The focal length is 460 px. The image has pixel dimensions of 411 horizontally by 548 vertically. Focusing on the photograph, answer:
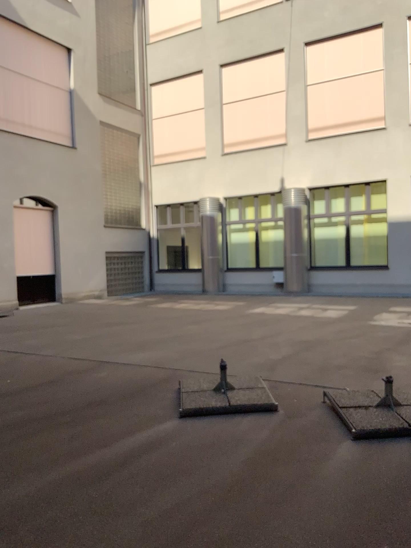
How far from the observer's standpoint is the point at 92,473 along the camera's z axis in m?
3.07

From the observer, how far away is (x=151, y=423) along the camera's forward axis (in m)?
3.89

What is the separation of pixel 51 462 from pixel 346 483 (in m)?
2.00

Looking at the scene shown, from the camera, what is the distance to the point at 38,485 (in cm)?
294

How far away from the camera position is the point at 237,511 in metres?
2.56

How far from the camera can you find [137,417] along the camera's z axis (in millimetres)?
4051

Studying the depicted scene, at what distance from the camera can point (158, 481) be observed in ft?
9.57

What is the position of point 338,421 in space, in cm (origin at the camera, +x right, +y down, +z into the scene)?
(106, 120, 373)

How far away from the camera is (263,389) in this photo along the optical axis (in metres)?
4.47

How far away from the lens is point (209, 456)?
10.6 ft

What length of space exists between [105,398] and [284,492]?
234cm

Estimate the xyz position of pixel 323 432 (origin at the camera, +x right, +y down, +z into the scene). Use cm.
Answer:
(90, 123, 356)

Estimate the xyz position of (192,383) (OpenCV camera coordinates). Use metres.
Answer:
(-0.14, 1.17, 4.88)

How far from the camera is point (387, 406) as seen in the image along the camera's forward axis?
12.2 ft
